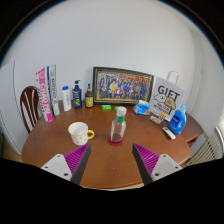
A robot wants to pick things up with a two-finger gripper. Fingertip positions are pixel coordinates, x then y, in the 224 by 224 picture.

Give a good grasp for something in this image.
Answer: [[112, 115], [128, 117]]

